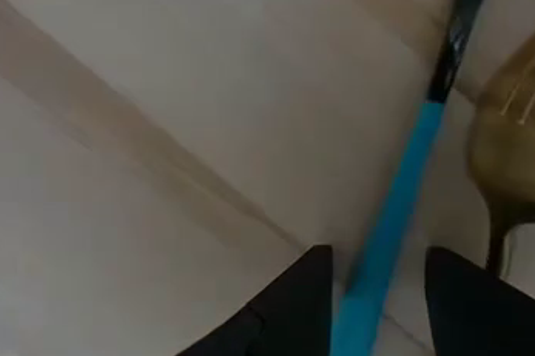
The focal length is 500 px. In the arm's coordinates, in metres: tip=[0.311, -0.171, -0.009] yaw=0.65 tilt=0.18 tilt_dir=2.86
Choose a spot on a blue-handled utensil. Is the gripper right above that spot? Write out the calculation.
Blue-handled utensil: at (386, 245)
Going straight down, the gripper lands at: (388, 271)
Offset right in the image ≈ -0.002 m
Offset up in the image ≈ 0.006 m
Image right, in the arm's axes = (cos(yaw), sin(yaw)) = (cos(0.65), sin(0.65)) = (0.796, 0.605)
Image up, in the arm's axes = (-sin(yaw), cos(yaw)) = (-0.605, 0.796)
Move = offset right × image right + offset up × image up = -0.002 × (0.796, 0.605) + 0.006 × (-0.605, 0.796) = (-0.005, 0.004) m
New position = tip + move = (0.311, -0.171) + (-0.005, 0.004) = (0.306, -0.167) m
Distance to move = √((-0.005)² + 0.004²) = 0.006 m
Lined up (within 0.02 m)? 0.006 < 0.02, so yes
